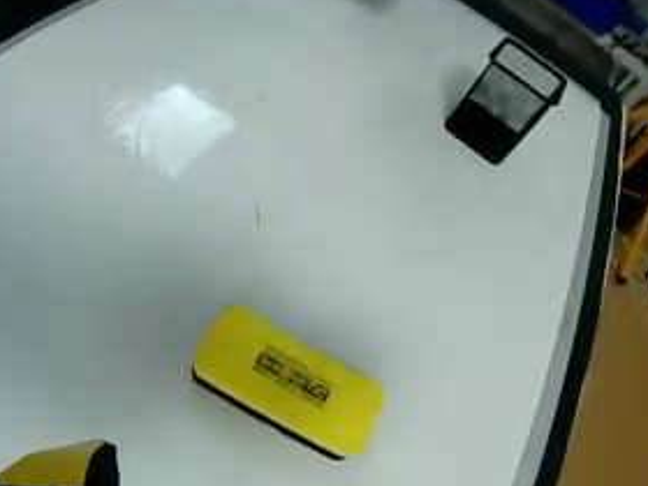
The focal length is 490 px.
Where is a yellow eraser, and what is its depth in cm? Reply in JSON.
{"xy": [285, 383], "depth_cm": 26.1}
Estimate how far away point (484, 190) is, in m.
0.464
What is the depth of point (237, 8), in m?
0.469
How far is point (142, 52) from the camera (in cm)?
38.3
